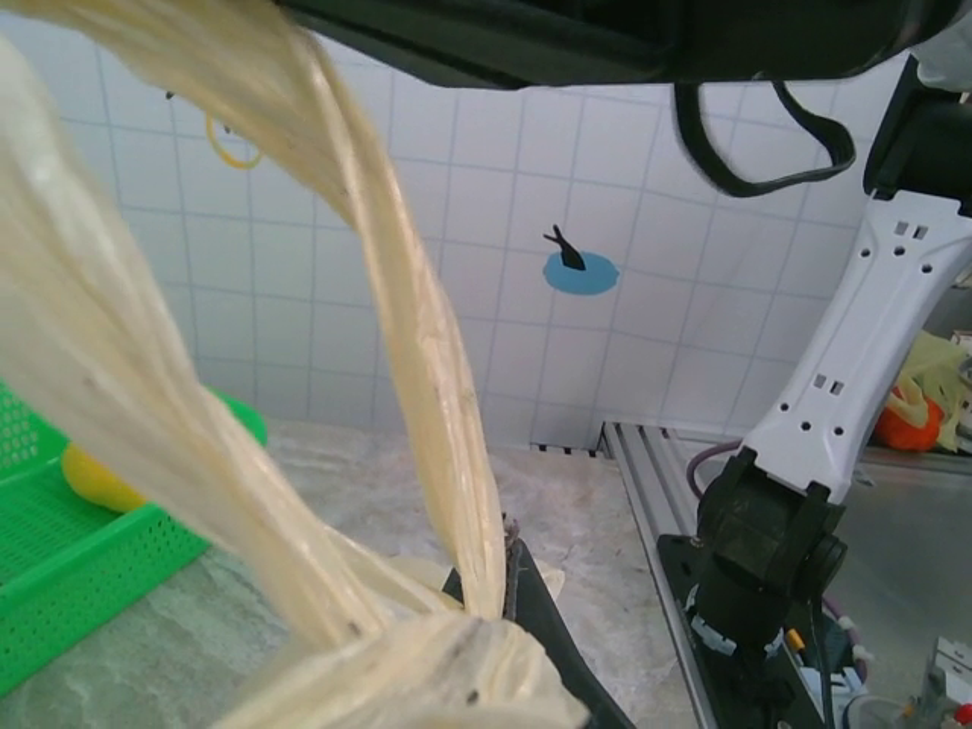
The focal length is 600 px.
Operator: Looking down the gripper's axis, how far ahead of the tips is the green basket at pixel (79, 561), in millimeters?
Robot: 168 millimeters.
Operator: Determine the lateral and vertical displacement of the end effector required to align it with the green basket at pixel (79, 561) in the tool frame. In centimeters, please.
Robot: 22.5 centimeters left and 17.0 centimeters down.
